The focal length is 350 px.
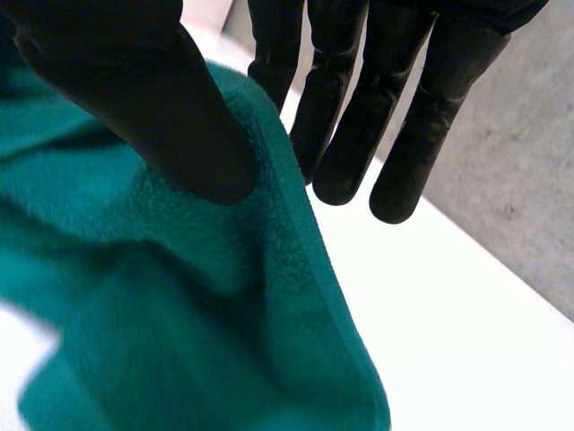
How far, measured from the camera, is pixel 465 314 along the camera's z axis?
461 millimetres

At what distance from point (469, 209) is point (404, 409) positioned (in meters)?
0.406

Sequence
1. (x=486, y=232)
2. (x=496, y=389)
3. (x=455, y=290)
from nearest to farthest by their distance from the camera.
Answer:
(x=496, y=389) → (x=455, y=290) → (x=486, y=232)

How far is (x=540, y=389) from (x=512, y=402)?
0.198 feet

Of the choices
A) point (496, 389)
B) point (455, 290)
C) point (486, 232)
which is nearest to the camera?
point (496, 389)

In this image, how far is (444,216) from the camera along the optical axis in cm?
63.5

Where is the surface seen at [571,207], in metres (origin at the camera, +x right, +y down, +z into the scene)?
(0.438, -0.007, 0.532)

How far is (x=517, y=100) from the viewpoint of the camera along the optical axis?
1.821 ft

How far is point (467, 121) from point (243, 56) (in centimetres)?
52.4

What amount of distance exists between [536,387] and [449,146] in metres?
0.386

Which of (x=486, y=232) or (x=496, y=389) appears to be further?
(x=486, y=232)

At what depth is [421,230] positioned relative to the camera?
22.18 inches

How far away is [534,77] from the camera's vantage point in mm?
538

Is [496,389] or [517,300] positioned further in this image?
[517,300]

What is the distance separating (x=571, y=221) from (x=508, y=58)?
27.1 centimetres

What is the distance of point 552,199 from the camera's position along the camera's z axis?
54.6 centimetres

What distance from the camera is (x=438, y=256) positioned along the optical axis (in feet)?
1.735

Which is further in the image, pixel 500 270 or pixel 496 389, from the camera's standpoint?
pixel 500 270

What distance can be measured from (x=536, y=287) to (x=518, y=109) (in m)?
0.291

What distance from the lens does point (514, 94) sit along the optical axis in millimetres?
556

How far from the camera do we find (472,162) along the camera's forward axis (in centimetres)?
60.8

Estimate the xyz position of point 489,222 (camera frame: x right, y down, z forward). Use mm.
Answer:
(354, 17, 605)

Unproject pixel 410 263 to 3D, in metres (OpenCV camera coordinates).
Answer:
(0.176, 0.071, 0.492)
